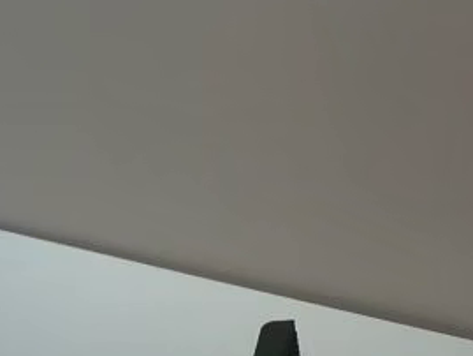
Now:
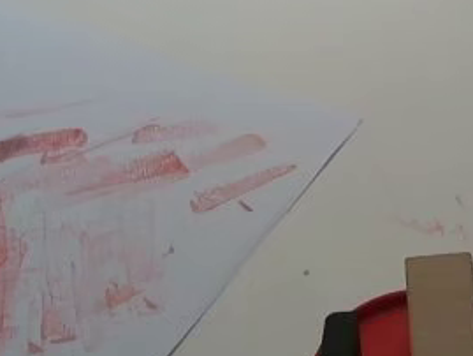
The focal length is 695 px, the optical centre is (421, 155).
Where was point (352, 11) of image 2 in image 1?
out of view
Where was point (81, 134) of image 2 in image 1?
out of view
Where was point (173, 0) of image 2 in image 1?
out of view
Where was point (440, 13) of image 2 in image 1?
out of view
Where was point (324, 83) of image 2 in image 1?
out of view
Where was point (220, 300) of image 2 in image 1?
out of view
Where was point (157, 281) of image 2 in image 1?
out of view
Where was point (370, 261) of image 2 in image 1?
out of view
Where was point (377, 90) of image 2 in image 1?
out of view
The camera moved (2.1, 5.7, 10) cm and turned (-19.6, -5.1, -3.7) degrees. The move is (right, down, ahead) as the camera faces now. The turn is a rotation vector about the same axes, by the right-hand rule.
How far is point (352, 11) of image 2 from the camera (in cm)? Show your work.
Same point in image 1: out of view, so can't triangulate
Depth by eye ≈ 36.7 cm
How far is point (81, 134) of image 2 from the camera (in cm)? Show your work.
Same point in image 1: out of view, so can't triangulate
Depth by eye ≈ 29.0 cm
